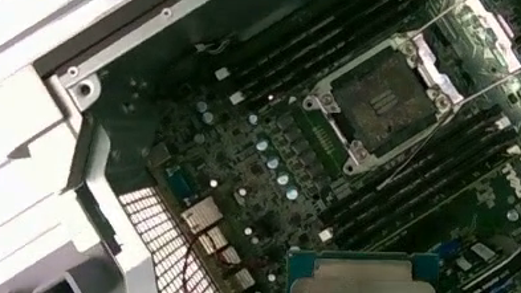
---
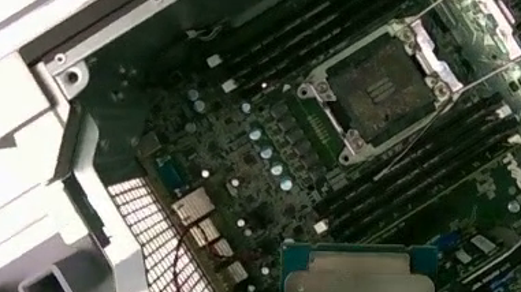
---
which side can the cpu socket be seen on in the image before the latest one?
Right.
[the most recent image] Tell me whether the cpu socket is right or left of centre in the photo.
Right.
